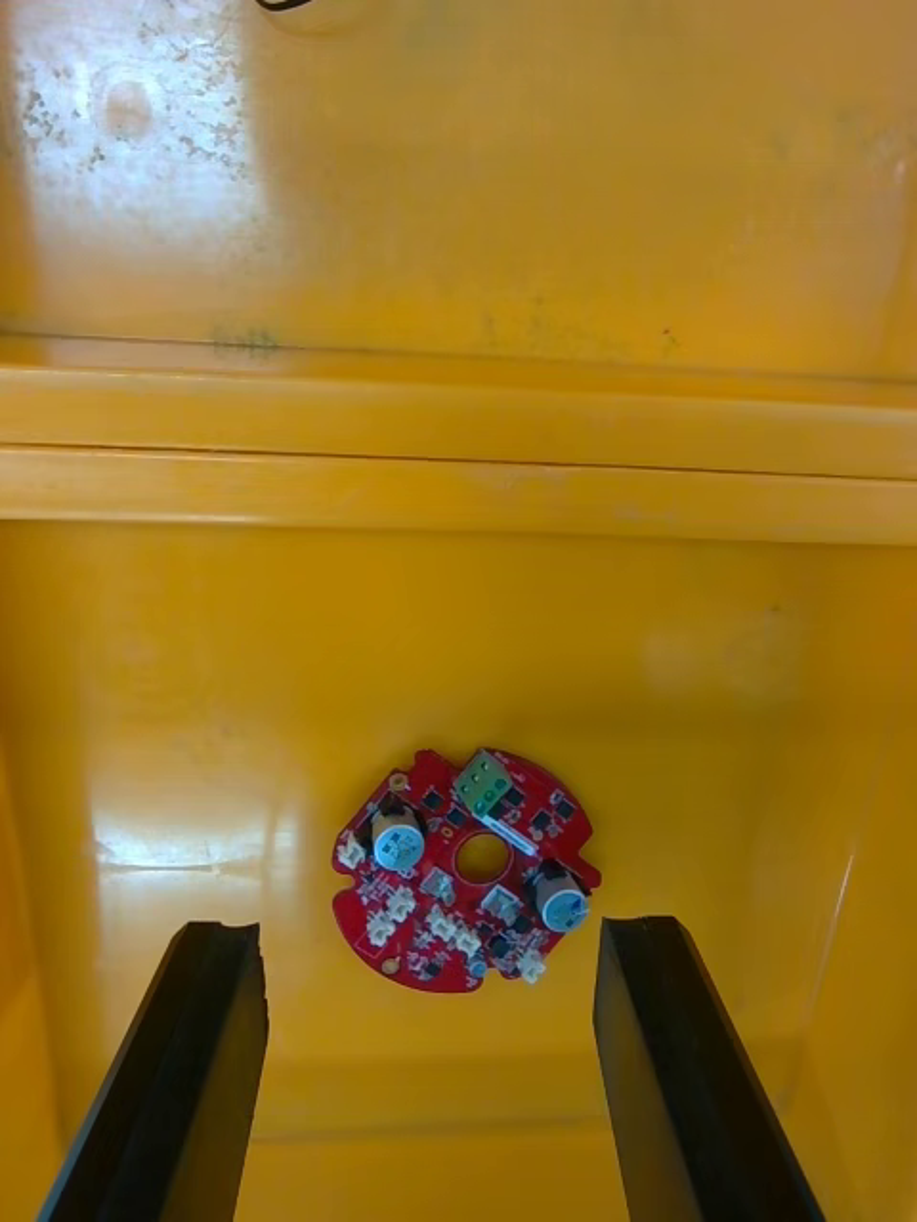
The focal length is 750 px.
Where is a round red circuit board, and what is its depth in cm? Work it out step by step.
Pixel: (463, 871)
Edge pixels: (383, 974), (545, 772)
Size in the image = √((545 - 383)² + (974 - 772)²) = 259 px
Real size ≈ 9.0 cm
Distance = focal length · real size / size in the image = 750 · 9.0 / 259 = 26.1 cm
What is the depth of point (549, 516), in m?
0.162
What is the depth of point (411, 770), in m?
0.247
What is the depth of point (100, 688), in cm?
23.4
